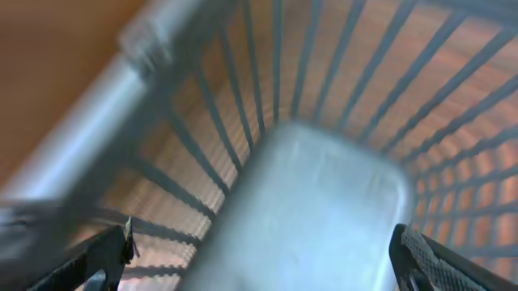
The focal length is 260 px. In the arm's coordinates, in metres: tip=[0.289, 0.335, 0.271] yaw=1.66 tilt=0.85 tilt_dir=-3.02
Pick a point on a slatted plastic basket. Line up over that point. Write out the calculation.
Slatted plastic basket: at (324, 81)
Where the gripper would land: (264, 251)
Gap right in the image ≈ 0.076 m
Gap up in the image ≈ 0.198 m
Image right, in the arm's axes = (cos(yaw), sin(yaw)) = (cos(1.66), sin(1.66)) = (-0.089, 0.996)
Image up, in the arm's axes = (-sin(yaw), cos(yaw)) = (-0.996, -0.089)
Move = gap right × image right + gap up × image up = 0.076 × (-0.089, 0.996) + 0.198 × (-0.996, -0.089) = (-0.204, 0.058) m
Goal = tip + move = (0.289, 0.335) + (-0.204, 0.058) = (0.085, 0.393) m
Length of the move = √((-0.204)² + 0.058²) = 0.212 m
Lined up before moving (within 0.02 m)? 0.212 ≥ 0.02, so no
